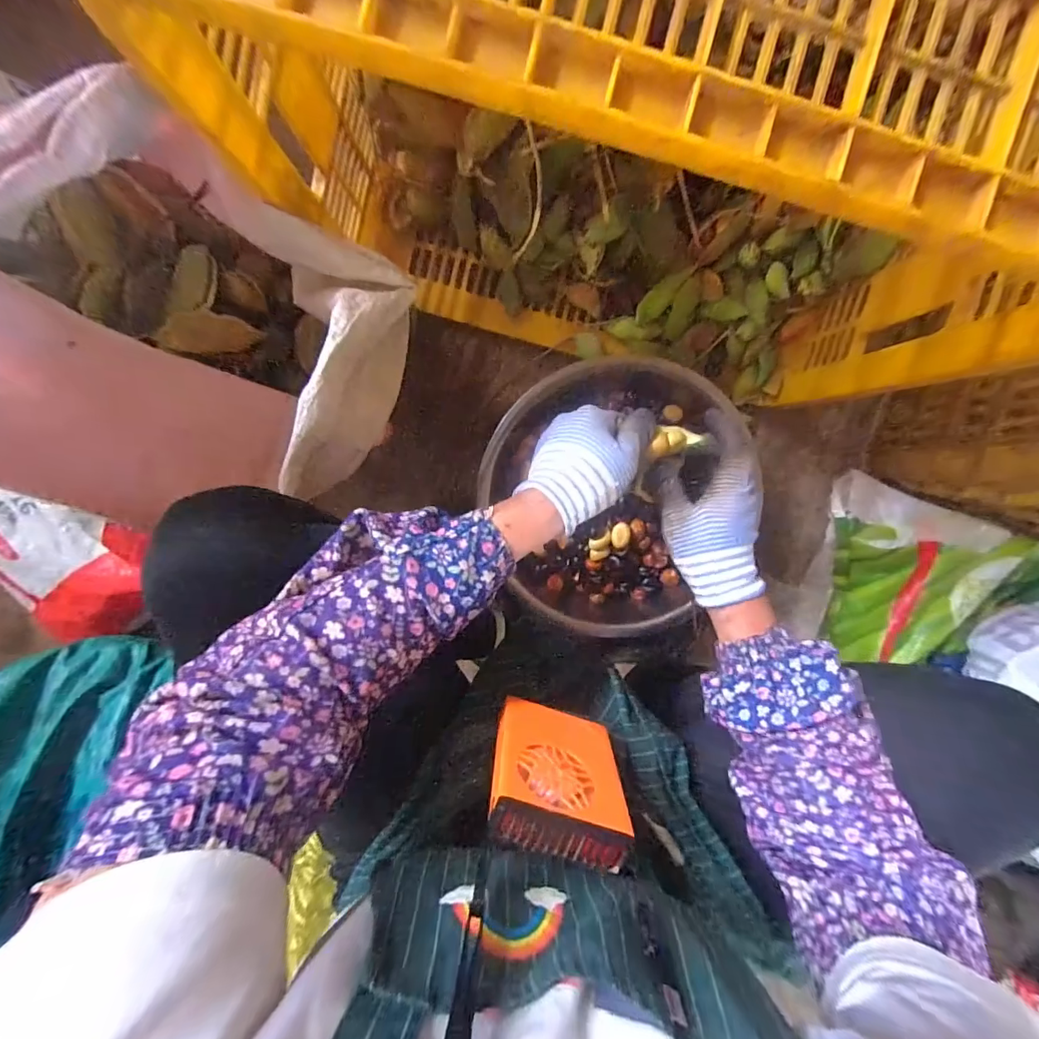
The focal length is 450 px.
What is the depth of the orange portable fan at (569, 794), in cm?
30.8
